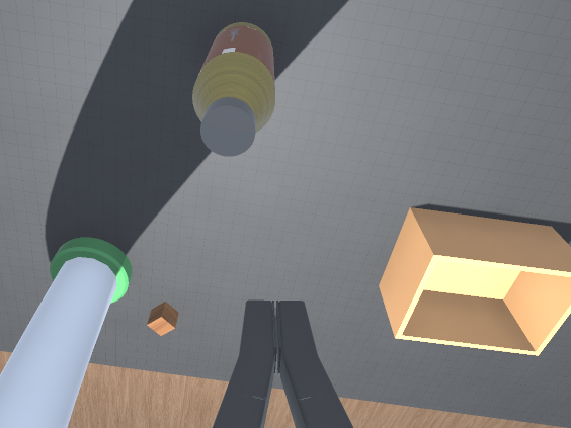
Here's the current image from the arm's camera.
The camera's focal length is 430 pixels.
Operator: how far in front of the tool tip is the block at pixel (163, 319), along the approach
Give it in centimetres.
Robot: 24.7 cm
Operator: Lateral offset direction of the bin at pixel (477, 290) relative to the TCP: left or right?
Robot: right
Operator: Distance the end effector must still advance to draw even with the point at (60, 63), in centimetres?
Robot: 27.3 cm
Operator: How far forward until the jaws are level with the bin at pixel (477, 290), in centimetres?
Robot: 25.7 cm
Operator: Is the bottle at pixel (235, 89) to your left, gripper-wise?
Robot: yes
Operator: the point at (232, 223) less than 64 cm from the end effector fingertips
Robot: yes
